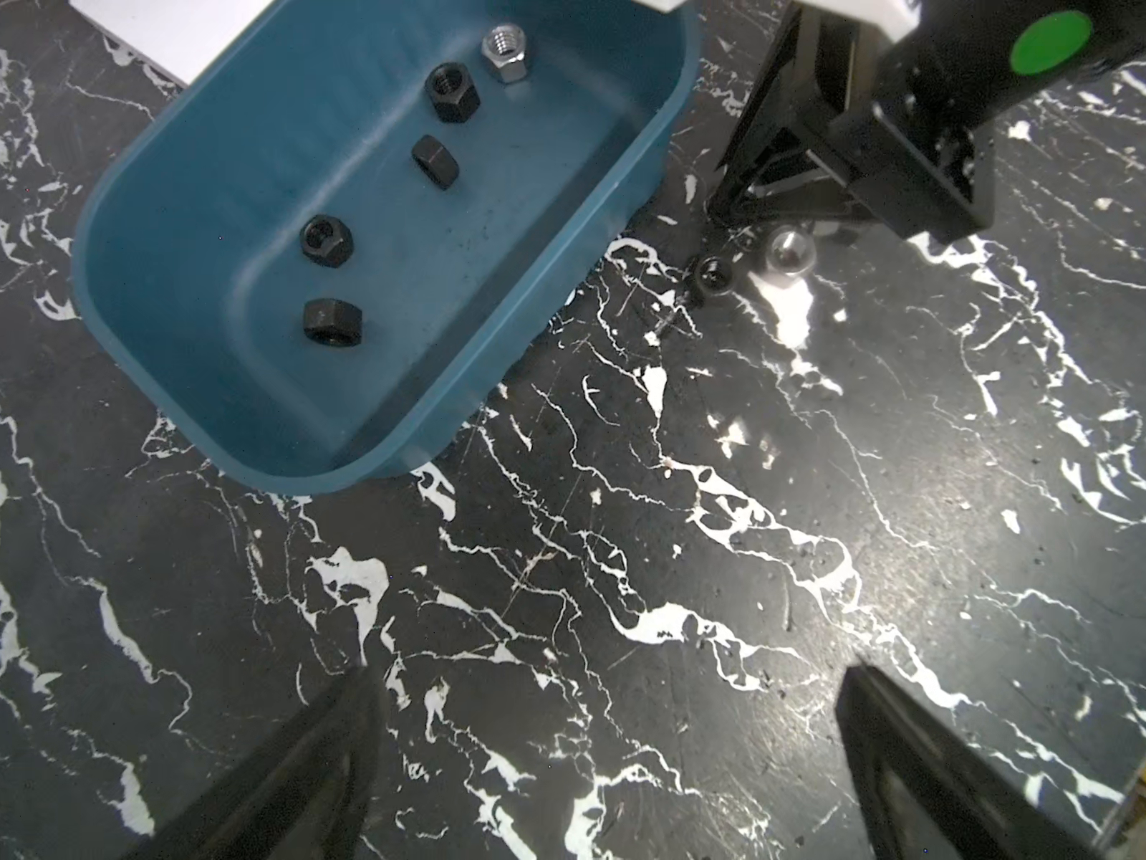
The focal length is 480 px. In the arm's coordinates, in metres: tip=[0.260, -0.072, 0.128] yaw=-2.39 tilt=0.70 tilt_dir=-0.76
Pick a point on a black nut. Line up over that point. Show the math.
Black nut: pixel (327, 243)
Going straight down, the gripper lands at: (630, 606)
Error right in the image ≈ -0.148 m
Error up in the image ≈ 0.158 m
Image right, in the arm's axes = (cos(yaw), sin(yaw)) = (cos(-2.39), sin(-2.39)) = (-0.731, -0.683)
Image up, in the arm's axes = (-sin(yaw), cos(yaw)) = (0.683, -0.731)
Move = error right * image right + error up * image up = -0.148 * (-0.731, -0.683) + 0.158 * (0.683, -0.731) = (0.216, -0.014) m
Goal = tip + move = (0.260, -0.072) + (0.216, -0.014) = (0.476, -0.086) m
Distance to move = sqrt(0.216^2 + (-0.014)^2) = 0.216 m
Lined up to begin with (within 0.02 m)? 0.216 >= 0.02, so no
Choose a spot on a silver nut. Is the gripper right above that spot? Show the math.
Silver nut: pixel (504, 43)
Going straight down, the gripper lands at: (630, 606)
Error right in the image ≈ -0.064 m
Error up in the image ≈ 0.265 m
Image right, in the arm's axes = (cos(yaw), sin(yaw)) = (cos(-2.39), sin(-2.39)) = (-0.731, -0.683)
Image up, in the arm's axes = (-sin(yaw), cos(yaw)) = (0.683, -0.731)
Move = error right * image right + error up * image up = -0.064 * (-0.731, -0.683) + 0.265 * (0.683, -0.731) = (0.228, -0.150) m
Goal = tip + move = (0.260, -0.072) + (0.228, -0.150) = (0.488, -0.222) m
Distance to move = sqrt(0.228^2 + (-0.150)^2) = 0.273 m
Lined up (within 0.02 m)? 0.273 >= 0.02, so no
